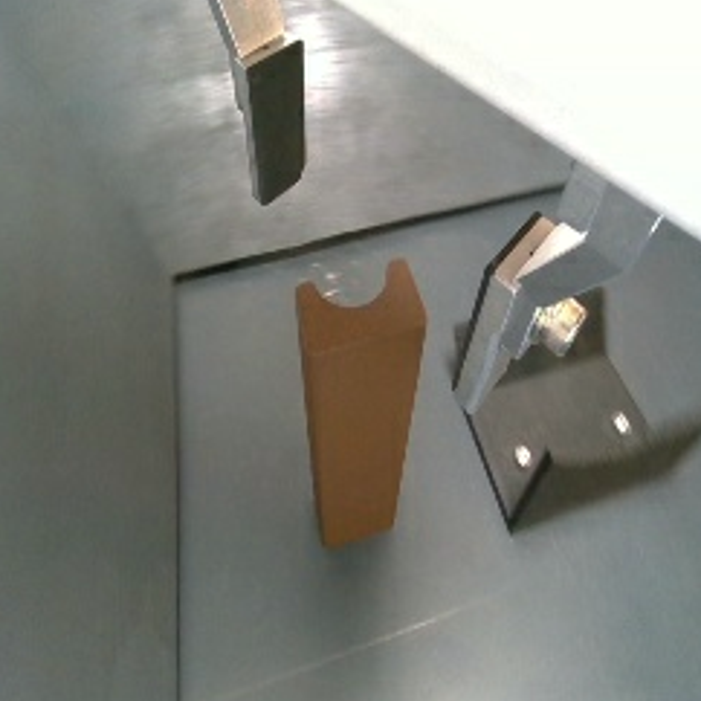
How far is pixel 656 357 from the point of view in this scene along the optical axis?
0.359 m

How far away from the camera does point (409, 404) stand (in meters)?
0.205

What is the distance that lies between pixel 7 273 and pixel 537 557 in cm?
34.8

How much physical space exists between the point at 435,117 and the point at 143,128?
25.4 cm

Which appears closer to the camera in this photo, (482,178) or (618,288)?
(618,288)

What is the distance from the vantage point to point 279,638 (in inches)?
10.22

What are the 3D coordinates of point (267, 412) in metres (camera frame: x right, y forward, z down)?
(-0.061, 0.331, 0.034)

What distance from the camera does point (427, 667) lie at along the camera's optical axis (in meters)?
0.254

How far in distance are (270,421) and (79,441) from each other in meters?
0.122

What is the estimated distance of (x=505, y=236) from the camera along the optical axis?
1.390 feet

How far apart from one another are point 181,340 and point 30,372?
0.401 ft

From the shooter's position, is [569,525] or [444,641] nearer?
[444,641]

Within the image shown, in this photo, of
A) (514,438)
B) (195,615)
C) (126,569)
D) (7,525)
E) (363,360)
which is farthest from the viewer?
(514,438)

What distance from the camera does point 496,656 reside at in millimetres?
258

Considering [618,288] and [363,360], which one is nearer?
[363,360]

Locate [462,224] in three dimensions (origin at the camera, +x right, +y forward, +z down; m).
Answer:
(0.105, 0.431, -0.089)

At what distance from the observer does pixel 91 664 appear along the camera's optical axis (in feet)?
0.693

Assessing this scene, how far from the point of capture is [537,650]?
0.260 metres

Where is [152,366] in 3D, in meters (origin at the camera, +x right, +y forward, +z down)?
(-0.143, 0.322, 0.009)

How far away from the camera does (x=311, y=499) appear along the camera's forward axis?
0.300m

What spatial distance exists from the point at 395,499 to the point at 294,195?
225mm

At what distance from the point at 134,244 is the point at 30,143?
0.085 m

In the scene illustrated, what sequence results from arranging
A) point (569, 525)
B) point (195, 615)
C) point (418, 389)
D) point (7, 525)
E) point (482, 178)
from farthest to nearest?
1. point (482, 178)
2. point (418, 389)
3. point (569, 525)
4. point (195, 615)
5. point (7, 525)
